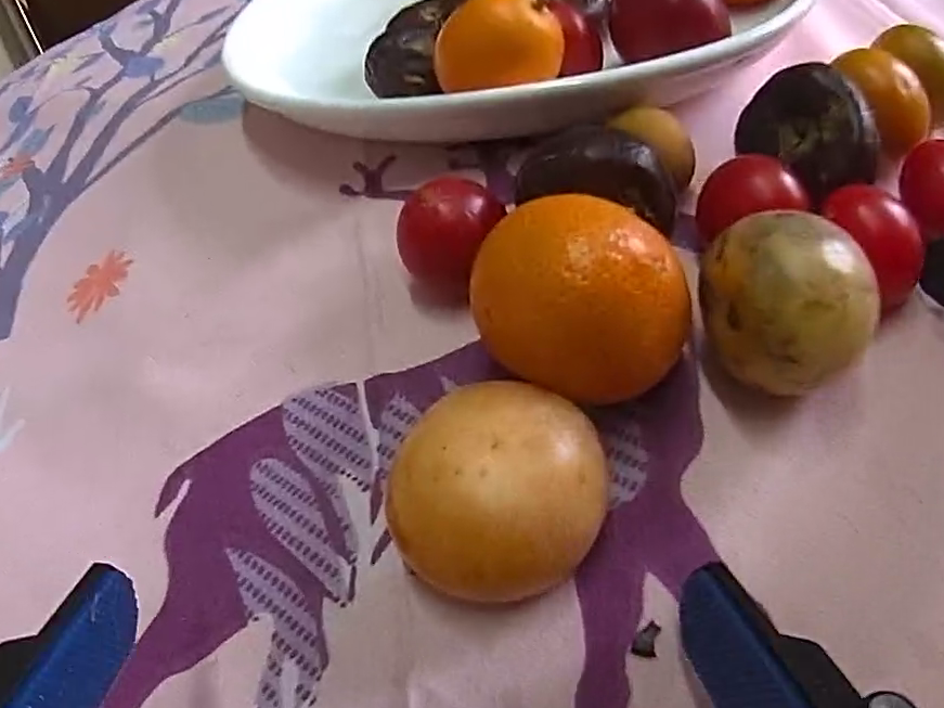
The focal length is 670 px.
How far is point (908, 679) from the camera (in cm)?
9.0
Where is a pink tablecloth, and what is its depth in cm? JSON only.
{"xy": [222, 345], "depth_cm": 19.3}
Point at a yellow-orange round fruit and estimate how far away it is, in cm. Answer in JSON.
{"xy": [495, 491], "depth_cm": 11.3}
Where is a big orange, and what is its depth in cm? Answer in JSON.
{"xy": [580, 298], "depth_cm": 12.1}
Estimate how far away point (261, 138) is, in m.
0.258
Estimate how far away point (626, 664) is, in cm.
11.4
